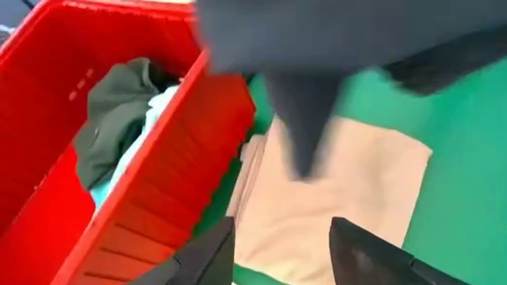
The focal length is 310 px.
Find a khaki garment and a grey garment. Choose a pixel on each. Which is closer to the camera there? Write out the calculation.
Khaki garment: at (366, 186), depth ≈ 46.3 cm
Grey garment: at (121, 92), depth ≈ 57.7 cm
Comparison: 46.3 < 57.7
Closer to the camera: khaki garment
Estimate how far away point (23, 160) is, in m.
0.608
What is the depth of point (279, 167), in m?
0.507
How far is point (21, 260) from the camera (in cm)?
58.0
